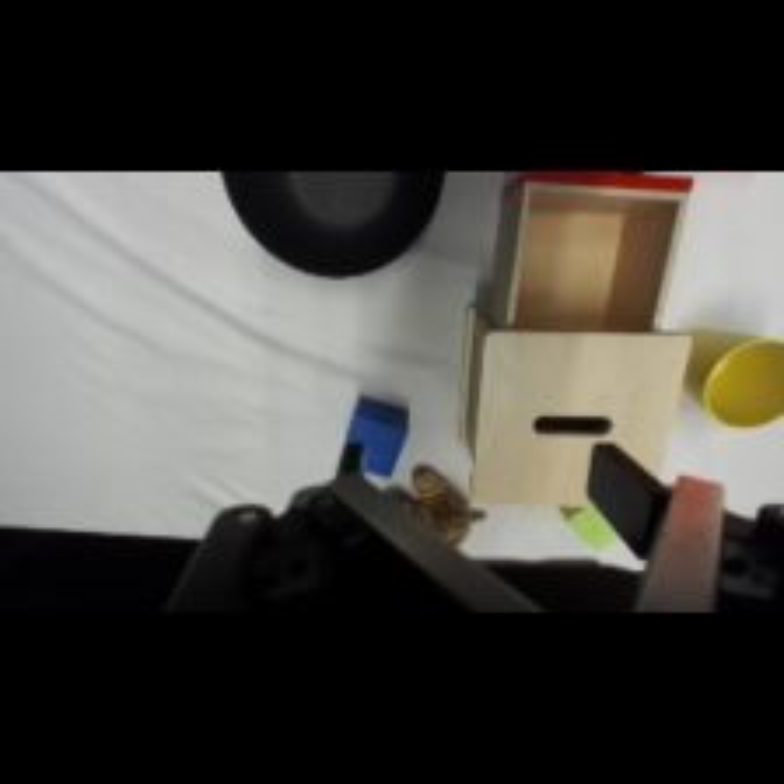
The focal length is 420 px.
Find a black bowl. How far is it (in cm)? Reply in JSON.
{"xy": [327, 225], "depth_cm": 39.7}
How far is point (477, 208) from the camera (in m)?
0.387
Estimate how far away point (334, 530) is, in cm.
9.9
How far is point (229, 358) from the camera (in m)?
0.451
